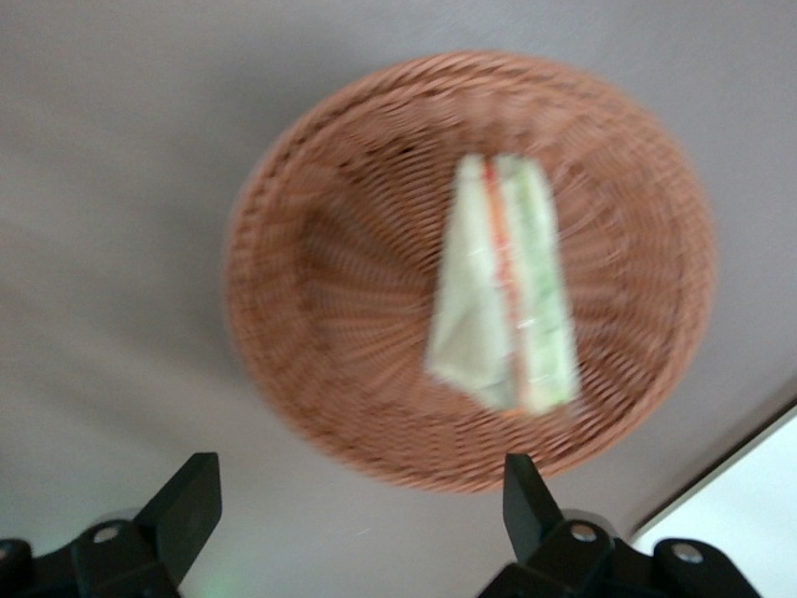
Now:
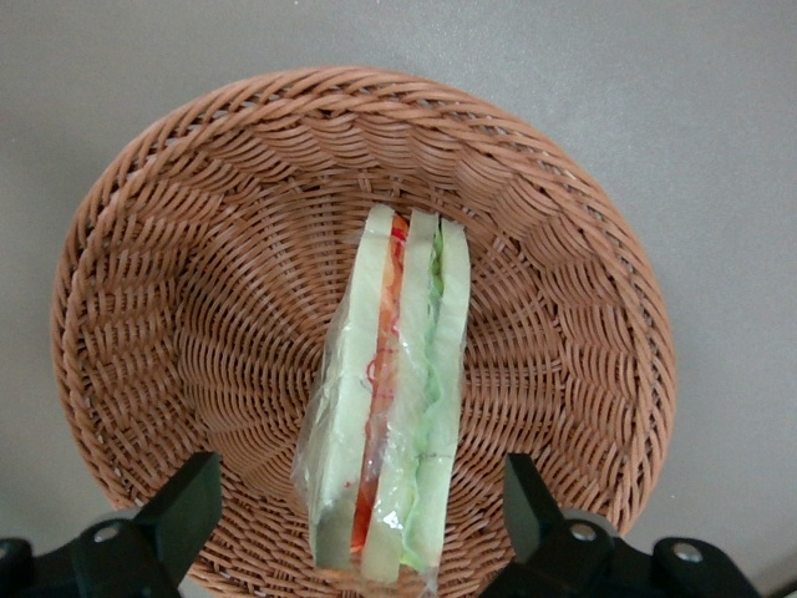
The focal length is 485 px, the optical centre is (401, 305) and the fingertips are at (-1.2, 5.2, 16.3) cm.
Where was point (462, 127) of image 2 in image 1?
[537, 88]
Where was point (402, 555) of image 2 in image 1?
[552, 394]
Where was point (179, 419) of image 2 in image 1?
[317, 352]
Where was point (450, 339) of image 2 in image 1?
[545, 248]
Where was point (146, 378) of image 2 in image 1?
[290, 324]
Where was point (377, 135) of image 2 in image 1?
[467, 101]
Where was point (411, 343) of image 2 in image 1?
[520, 255]
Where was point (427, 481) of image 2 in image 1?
[556, 345]
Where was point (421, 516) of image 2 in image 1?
[558, 368]
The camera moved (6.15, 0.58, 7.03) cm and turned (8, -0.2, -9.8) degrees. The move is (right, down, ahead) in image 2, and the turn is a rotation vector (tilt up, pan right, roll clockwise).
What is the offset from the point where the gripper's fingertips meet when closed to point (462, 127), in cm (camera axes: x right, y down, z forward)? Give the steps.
Same point in image 1: (537, 88)
Lens distortion: small
With the camera's turn undone = (537, 88) rotated by (-8, 0.2, 9.8) degrees = (560, 189)
Disparity in x = 560 - 462 = 98 px
Pixels from centre = 560 - 401 = 159 px
Depth = (focal length * move right - pixels from centre * move ahead) / disparity = (485 * 6.15 - 159 * 7.03) / 98 = (2982.75 - 1117.77) / 98 = 1864.98 / 98 = 19.0 cm
Right of the camera = (x - centre x) * depth / focal length = (462 - 401) * 19.0 / 485 = 2.4 cm
Down from the camera = (y - centre y) * depth / focal length = (127 - 305) * 19.0 / 485 = -7.0 cm
Offset = (right, down, depth) - fingertips = (2.4, -7.0, 19.0) - (-1.2, 5.2, 16.3) = (3.6, -12.2, 2.7) cm
Between the fingers? no
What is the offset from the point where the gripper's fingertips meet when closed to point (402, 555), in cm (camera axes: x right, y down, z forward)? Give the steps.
Same point in image 1: (552, 394)
Lens distortion: small
With the camera's turn undone = (552, 394) rotated by (-8, 0.2, 9.8) degrees = (536, 492)
Disparity in x = 536 - 402 = 134 px
Pixels from centre = 536 - 401 = 135 px
Depth = (focal length * move right - pixels from centre * move ahead) / disparity = (485 * 6.15 - 135 * 7.03) / 134 = (2982.75 - 949.05) / 134 = 2033.7 / 134 = 15.2 cm
Right of the camera = (x - centre x) * depth / focal length = (402 - 401) * 15.2 / 485 = 0.0 cm
Down from the camera = (y - centre y) * depth / focal length = (555 - 305) * 15.2 / 485 = 7.8 cm
Offset = (right, down, depth) - fingertips = (0.0, 7.8, 15.2) - (-1.2, 5.2, 16.3) = (1.2, 2.6, -1.1) cm
Between the fingers? no
